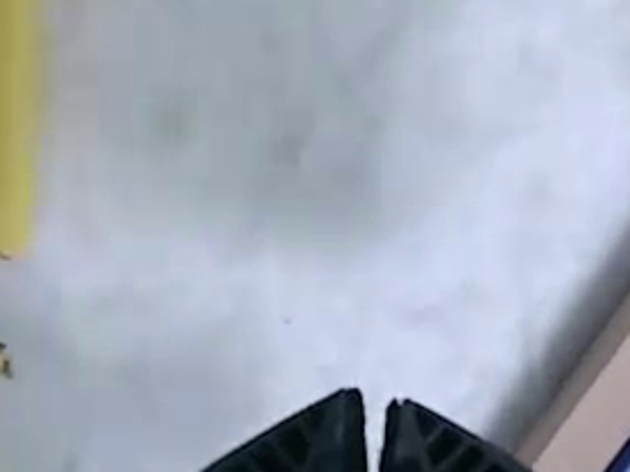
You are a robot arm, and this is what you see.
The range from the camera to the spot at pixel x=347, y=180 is 147 mm.
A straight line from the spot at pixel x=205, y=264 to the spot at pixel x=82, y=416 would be 32 mm long.
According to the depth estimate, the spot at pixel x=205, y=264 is 153 mm from the camera.
